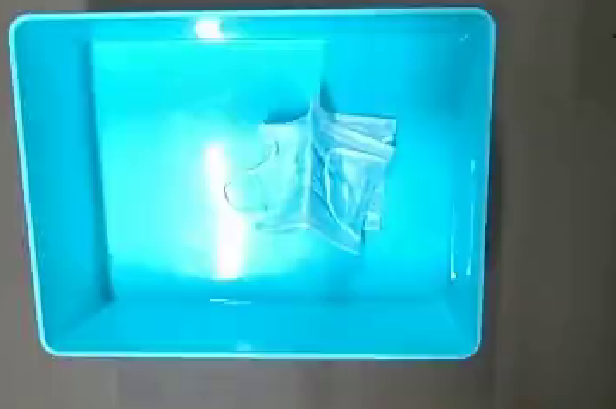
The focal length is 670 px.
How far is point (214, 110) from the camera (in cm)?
54.6
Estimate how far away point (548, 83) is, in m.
0.531
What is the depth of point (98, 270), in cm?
57.0
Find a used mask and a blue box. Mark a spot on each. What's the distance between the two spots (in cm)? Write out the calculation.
Used mask: pixel (329, 170), depth ≈ 53.6 cm
Blue box: pixel (271, 349), depth ≈ 48.6 cm
Offset in the image plane ≈ 14.2 cm
Depth offset = 53.6 - 48.6 = 5.0 cm
Straight-line distance = sqrt(offset in the image plane^2 + depth offset^2) = sqrt(14.2^2 + 5.0^2) = 15.1 cm
